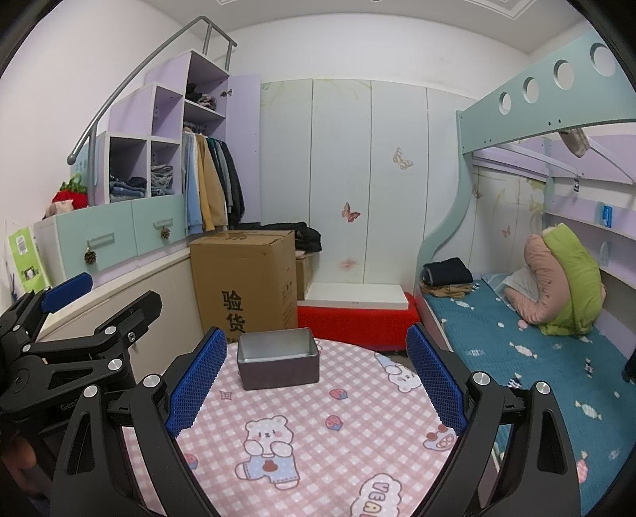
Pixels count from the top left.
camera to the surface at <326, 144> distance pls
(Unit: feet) 4.9 feet
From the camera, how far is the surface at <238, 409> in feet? 1.1 feet
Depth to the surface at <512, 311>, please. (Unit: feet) 3.6 feet
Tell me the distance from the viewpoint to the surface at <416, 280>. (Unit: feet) 5.4 feet
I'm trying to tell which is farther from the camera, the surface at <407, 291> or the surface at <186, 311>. the surface at <407, 291>
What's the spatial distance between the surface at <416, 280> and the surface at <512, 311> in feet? 2.4 feet
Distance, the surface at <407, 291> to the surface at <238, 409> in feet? 5.2 feet
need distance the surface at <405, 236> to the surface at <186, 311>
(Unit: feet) 4.7 feet
